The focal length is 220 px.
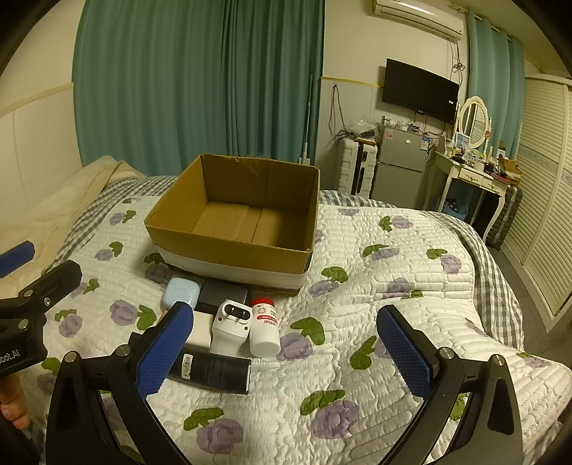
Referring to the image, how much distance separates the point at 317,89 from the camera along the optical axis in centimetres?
165.2

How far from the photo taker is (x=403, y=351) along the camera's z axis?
72mm

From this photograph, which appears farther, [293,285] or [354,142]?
[354,142]

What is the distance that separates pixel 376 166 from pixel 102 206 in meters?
1.698

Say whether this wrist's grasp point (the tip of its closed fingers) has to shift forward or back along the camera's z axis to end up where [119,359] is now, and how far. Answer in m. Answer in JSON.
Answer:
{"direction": "back", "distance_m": 0.077}

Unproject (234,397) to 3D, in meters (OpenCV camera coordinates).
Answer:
(-0.054, 0.165, 0.183)

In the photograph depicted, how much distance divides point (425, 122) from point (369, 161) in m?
0.802

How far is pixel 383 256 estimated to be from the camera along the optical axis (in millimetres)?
327

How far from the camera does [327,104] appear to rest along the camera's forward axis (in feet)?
5.578

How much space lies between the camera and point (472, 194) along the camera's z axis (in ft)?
5.264

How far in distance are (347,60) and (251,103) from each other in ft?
3.326

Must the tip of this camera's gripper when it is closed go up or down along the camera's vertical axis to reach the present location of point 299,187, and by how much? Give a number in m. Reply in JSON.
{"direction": "up", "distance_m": 0.130}

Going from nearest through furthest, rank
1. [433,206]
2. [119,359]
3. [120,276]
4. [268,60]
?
[119,359] < [120,276] < [268,60] < [433,206]

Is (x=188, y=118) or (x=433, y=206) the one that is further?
(x=433, y=206)

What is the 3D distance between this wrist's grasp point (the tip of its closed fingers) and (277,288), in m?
0.173

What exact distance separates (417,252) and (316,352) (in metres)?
0.227

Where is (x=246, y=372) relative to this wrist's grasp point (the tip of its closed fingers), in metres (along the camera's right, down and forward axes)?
(-0.043, 0.104, 0.072)

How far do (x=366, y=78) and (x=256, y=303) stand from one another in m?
2.064

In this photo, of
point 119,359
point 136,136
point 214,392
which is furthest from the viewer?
point 136,136

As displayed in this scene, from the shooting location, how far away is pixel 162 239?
24.8cm

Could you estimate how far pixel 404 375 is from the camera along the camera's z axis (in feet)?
0.219

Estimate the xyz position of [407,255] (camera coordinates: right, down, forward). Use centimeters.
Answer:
(19.3, 2.4, 31.1)

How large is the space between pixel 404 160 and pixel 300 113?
1054mm

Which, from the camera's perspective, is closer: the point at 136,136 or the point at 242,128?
the point at 136,136

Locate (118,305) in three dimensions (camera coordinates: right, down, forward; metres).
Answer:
(-0.234, 0.093, 0.234)

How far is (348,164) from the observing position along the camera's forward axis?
1.555 metres

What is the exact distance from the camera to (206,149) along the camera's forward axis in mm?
1751
